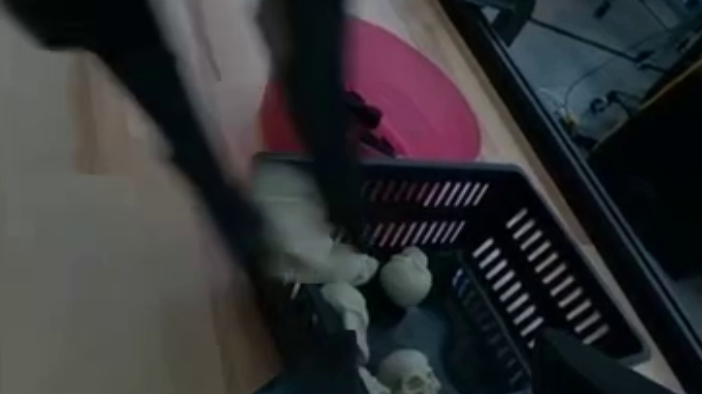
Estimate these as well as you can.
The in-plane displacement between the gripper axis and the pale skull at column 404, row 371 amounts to 0.3cm left and 7.3cm down.
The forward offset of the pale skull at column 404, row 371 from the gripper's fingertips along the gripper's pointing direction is 11.4cm.
